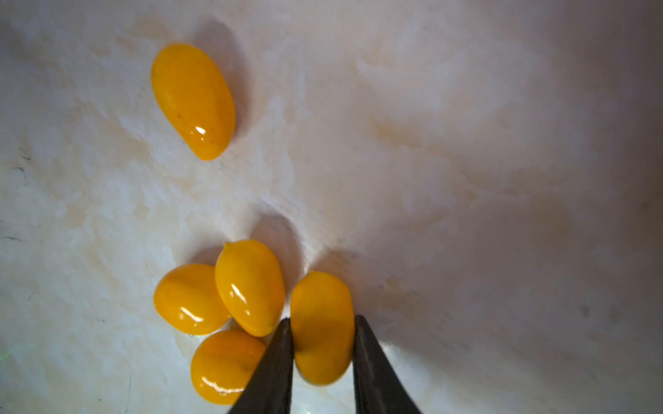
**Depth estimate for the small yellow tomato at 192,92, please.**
~3.2 in

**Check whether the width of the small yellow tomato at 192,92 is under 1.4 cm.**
no

